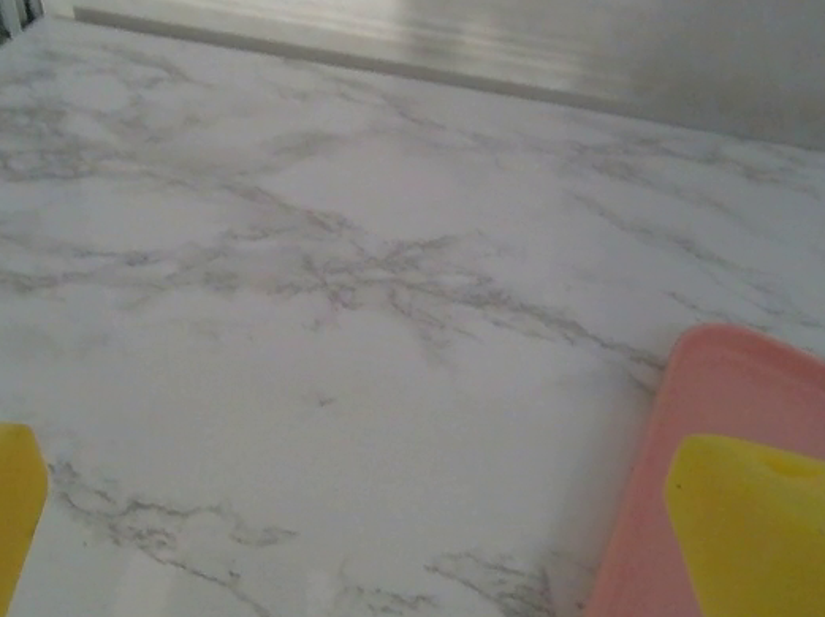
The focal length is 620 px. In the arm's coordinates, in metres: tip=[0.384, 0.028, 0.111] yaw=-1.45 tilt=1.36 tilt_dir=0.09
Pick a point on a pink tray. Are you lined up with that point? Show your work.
Pink tray: at (732, 399)
Where the gripper would land if lowered vertically: below the picture
Gap right in the picture ≈ 0.164 m
Gap up in the picture ≈ 0.101 m
Picture right, in the arm's axes = (cos(yaw), sin(yaw)) = (cos(-1.45), sin(-1.45)) = (0.121, -0.993)
Picture up, in the arm's axes = (-sin(yaw), cos(yaw)) = (0.993, 0.121)
Move = gap right · picture right + gap up · picture up = 0.164 · (0.121, -0.993) + 0.101 · (0.993, 0.121) = (0.120, -0.151) m
New position = tip + move = (0.384, 0.028) + (0.120, -0.151) = (0.504, -0.123) m
Length of the move = √(0.120² + (-0.151)²) = 0.193 m
Lined up (within 0.02 m)? 0.193 ≥ 0.02, so no
